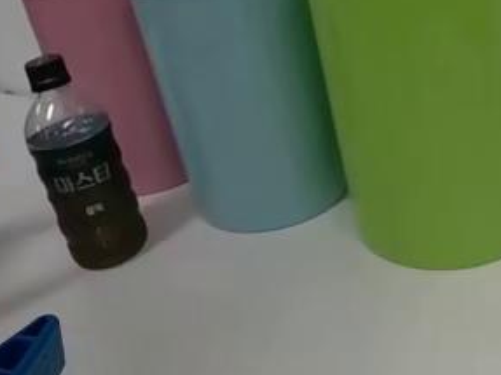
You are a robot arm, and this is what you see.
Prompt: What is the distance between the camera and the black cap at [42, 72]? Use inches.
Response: 21.2 in.

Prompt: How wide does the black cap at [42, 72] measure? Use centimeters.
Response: 3.0 cm.

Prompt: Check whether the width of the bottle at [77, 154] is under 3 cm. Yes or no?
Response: No.

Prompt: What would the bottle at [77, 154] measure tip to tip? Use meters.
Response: 0.184 m.

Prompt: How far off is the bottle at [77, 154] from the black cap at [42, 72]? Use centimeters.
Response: 7.0 cm.

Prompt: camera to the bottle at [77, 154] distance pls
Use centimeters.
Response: 54.4 cm.

